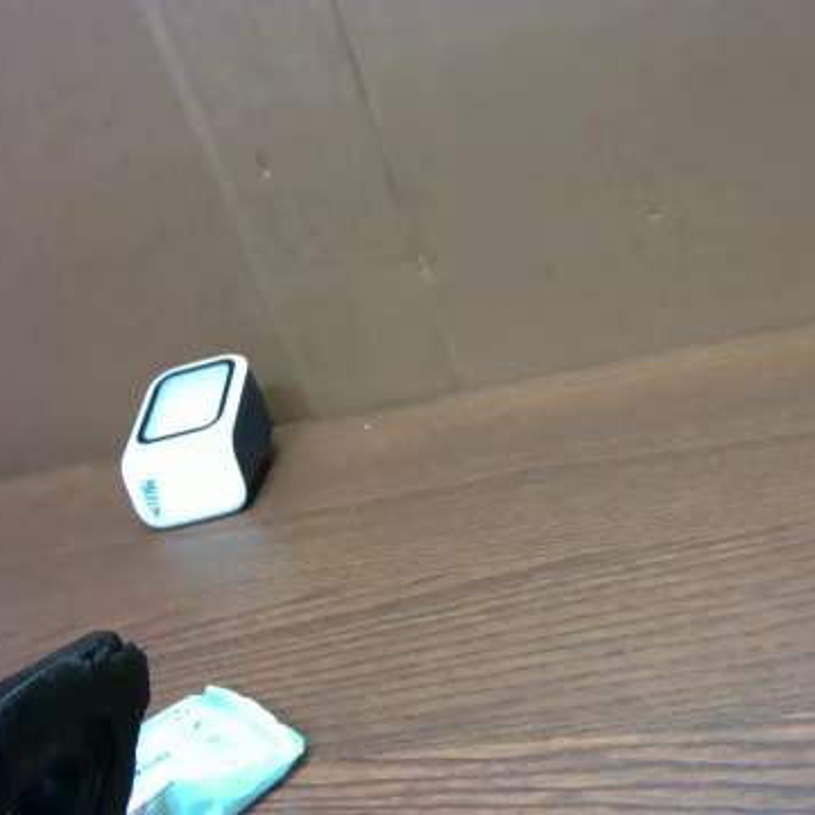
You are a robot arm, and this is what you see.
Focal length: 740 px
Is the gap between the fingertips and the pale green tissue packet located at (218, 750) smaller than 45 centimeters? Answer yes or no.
yes
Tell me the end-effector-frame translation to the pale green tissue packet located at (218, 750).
13.3 centimeters left / 19.9 centimeters down / 15.4 centimeters forward
